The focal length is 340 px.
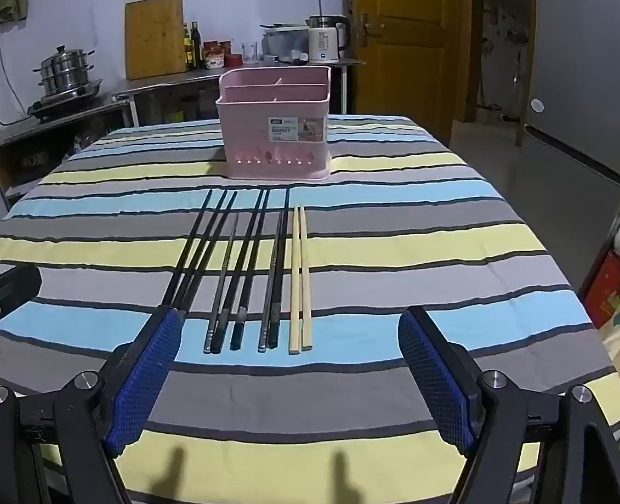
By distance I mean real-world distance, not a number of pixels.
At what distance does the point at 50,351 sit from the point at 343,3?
7.184 ft

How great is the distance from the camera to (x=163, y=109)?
149.3 cm

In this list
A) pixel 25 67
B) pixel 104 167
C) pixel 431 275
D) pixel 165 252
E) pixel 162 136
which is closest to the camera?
pixel 431 275

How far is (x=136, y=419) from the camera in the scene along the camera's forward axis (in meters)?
0.07

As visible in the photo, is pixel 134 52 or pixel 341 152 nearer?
pixel 341 152

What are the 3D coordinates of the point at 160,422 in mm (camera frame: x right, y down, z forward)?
(-93, 112, 183)

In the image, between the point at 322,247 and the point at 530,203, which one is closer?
the point at 322,247

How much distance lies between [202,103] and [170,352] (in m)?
1.75

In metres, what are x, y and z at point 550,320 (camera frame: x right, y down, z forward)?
(0.208, 0.064, 0.234)

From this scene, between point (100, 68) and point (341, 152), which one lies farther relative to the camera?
point (100, 68)

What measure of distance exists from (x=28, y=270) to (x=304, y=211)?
0.940 ft

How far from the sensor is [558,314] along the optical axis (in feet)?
0.78

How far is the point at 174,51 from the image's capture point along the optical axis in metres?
1.39

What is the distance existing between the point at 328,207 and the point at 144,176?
292 millimetres

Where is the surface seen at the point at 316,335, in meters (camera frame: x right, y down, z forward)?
(0.005, 0.062, 0.243)

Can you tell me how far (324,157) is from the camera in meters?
0.44

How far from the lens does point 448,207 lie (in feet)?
1.22

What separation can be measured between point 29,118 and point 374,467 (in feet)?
6.10

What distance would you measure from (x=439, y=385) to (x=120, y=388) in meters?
0.08

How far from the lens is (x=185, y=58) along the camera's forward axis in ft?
4.71

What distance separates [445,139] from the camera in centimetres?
216.7

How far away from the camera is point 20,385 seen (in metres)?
0.18

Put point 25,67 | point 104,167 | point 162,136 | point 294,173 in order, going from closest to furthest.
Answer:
point 294,173, point 104,167, point 162,136, point 25,67
